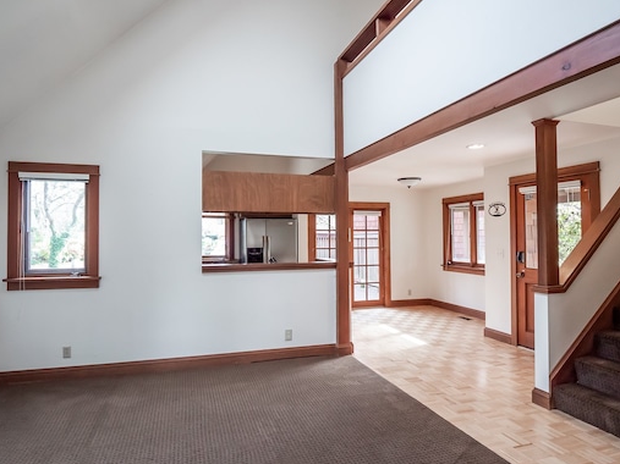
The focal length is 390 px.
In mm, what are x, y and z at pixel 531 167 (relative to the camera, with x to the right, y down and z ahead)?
(2668, -775, 4816)

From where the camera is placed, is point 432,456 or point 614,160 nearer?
point 432,456

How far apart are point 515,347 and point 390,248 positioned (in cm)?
306

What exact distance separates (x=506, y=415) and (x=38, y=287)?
13.9 feet

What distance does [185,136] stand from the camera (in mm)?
4101

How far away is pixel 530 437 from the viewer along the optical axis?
8.80ft

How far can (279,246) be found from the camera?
17.3 ft

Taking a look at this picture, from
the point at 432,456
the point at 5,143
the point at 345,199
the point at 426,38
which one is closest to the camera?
the point at 432,456

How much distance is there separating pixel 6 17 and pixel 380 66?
286 centimetres

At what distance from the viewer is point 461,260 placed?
714cm

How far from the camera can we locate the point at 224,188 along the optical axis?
424 cm

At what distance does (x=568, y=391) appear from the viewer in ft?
10.1

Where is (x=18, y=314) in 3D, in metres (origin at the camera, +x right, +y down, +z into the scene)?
(-2.76, 0.78, 3.65)

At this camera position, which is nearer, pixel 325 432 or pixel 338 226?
pixel 325 432

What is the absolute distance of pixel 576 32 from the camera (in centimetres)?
187

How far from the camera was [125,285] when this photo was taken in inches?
153

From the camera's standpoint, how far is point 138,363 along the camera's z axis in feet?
12.9

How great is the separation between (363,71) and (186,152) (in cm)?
202

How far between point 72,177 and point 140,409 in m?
2.27

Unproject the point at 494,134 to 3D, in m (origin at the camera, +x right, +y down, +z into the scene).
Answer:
(1.66, -0.87, 3.57)

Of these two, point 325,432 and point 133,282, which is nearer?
point 325,432

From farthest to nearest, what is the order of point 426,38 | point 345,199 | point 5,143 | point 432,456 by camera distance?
point 345,199 → point 5,143 → point 426,38 → point 432,456

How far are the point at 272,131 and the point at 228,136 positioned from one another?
0.50 meters
